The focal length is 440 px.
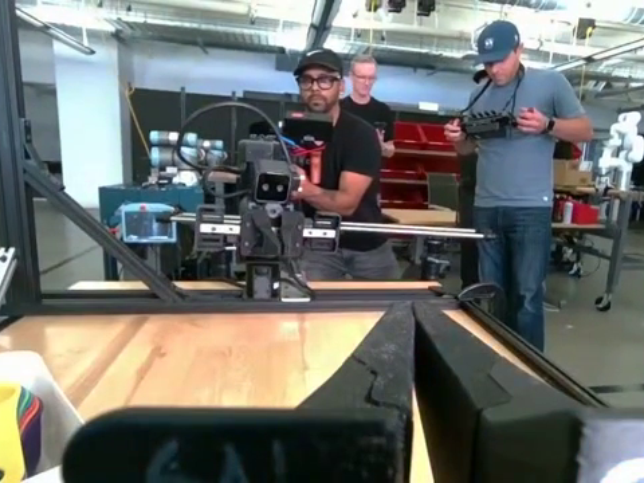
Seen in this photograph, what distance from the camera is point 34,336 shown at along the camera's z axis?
0.65 m

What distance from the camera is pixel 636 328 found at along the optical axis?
9.080 feet

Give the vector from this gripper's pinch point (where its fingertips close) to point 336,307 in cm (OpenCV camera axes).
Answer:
(0.5, 9.8, 65.9)

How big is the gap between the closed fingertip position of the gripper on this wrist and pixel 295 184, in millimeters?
498

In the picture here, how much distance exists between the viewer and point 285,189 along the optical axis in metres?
0.58

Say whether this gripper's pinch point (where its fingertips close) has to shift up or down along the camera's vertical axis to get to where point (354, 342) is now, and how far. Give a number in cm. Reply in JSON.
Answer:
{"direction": "down", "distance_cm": 13.2}

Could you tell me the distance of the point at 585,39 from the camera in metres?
4.21

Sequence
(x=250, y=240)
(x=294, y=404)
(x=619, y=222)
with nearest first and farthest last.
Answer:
(x=294, y=404), (x=250, y=240), (x=619, y=222)

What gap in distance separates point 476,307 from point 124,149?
5.00m

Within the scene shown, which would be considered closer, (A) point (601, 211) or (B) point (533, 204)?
(B) point (533, 204)

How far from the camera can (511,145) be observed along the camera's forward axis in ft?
5.58

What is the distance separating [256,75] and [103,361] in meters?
4.83

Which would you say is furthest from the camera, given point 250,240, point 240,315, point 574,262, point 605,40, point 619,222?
point 605,40

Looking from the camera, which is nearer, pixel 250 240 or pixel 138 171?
pixel 250 240

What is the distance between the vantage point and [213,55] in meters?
4.92

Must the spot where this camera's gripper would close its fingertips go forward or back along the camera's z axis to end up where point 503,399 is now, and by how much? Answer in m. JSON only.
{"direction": "back", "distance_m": 0.050}

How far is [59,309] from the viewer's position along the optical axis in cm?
72.8

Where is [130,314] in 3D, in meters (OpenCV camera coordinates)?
(-0.309, 0.119, 0.738)

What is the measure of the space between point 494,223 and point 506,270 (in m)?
0.22

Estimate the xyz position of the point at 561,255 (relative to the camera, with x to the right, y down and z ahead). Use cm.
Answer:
(231.1, 13.7, 398.2)

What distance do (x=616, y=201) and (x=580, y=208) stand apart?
321mm

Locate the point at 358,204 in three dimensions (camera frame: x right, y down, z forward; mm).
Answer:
(125, -121, 1431)

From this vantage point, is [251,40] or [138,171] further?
[251,40]

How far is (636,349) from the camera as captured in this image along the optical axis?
245.3 cm

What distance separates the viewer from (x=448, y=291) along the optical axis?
2.713 feet

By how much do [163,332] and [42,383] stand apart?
0.828 ft

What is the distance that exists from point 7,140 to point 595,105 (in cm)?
554.5
